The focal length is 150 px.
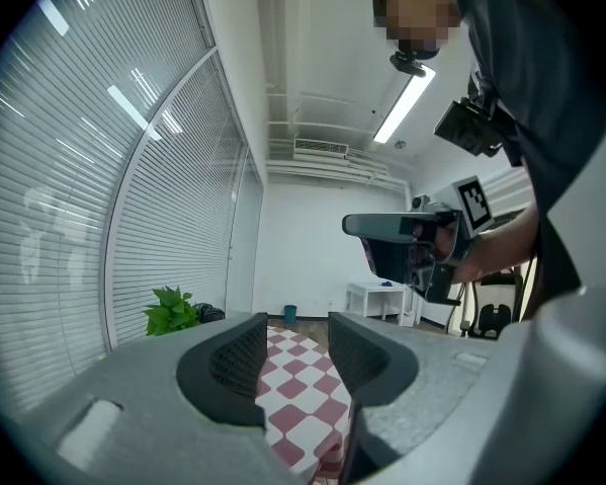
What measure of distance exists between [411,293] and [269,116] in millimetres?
4215

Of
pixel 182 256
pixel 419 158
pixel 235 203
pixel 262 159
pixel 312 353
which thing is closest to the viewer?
pixel 312 353

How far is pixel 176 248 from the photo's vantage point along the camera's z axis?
659mm

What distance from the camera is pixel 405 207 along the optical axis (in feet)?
10.031

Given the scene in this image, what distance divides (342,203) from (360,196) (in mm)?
452

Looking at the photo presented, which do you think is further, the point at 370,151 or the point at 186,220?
the point at 370,151

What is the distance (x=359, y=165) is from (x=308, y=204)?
118.6cm

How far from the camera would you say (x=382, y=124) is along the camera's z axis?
1495 mm

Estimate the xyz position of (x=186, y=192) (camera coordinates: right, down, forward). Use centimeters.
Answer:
(-64.4, -27.3, 70.1)

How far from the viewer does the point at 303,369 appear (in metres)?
0.446

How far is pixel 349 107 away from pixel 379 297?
3.316 metres

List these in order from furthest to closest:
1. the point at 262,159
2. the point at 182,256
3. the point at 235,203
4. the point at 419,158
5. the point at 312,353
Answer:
1. the point at 419,158
2. the point at 262,159
3. the point at 235,203
4. the point at 182,256
5. the point at 312,353

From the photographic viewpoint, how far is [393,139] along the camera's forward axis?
217.0 cm

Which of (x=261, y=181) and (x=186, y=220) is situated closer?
(x=186, y=220)

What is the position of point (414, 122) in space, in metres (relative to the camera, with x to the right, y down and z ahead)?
(1.783, -1.924, 1.716)

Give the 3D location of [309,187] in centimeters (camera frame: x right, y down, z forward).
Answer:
(11.7, -106.4, 285.7)

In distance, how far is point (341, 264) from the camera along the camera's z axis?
9.003 ft

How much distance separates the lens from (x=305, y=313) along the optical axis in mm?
2547

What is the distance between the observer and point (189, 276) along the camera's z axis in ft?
2.544

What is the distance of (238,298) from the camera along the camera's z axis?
1.596m

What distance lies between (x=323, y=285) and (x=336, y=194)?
5.761ft

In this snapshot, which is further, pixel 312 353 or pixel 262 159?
pixel 262 159

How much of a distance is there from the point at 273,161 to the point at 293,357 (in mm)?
2627
